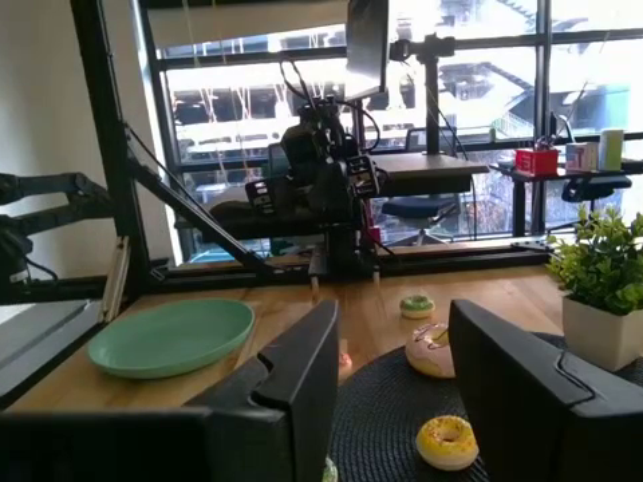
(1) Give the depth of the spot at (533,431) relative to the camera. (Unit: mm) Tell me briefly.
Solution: It's roughly 64 millimeters from the lens.
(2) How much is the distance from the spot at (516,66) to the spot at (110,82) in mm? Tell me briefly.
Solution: They're about 3231 millimeters apart.
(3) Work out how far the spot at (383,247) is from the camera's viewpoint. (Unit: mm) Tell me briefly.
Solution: That's 810 millimeters.
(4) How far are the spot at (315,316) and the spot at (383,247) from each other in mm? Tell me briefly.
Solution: Somewhere around 725 millimeters.
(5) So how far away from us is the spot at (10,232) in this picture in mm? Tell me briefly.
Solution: Approximately 770 millimeters.
